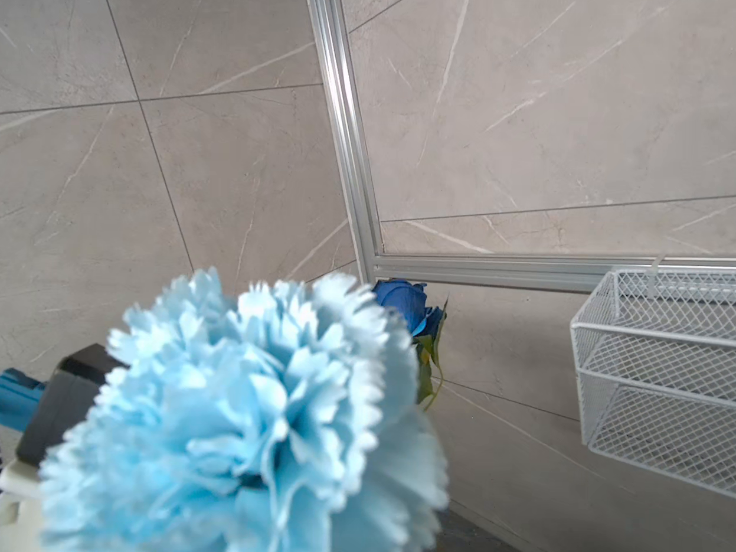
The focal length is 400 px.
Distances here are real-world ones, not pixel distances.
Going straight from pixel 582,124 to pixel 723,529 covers 16.5 inches.
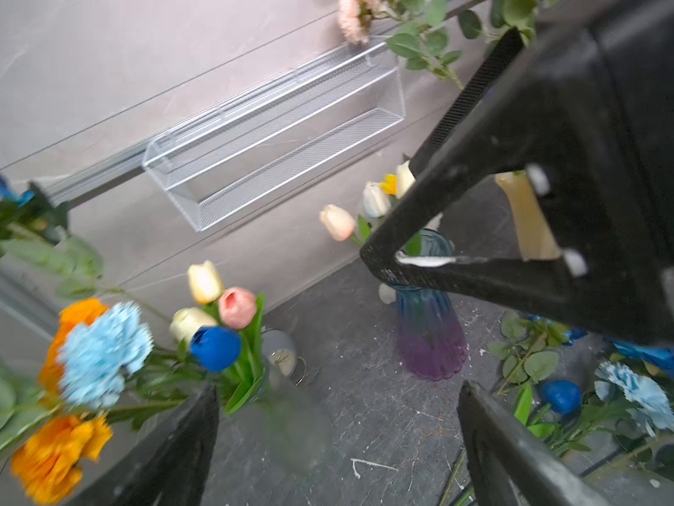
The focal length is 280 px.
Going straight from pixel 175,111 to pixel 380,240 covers 21.3 inches.
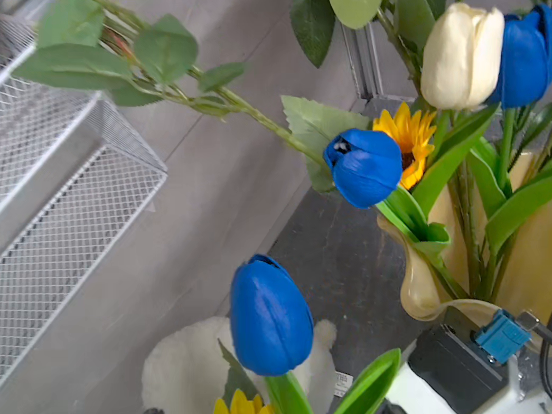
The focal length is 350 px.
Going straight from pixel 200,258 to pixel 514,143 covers 16.1 inches.
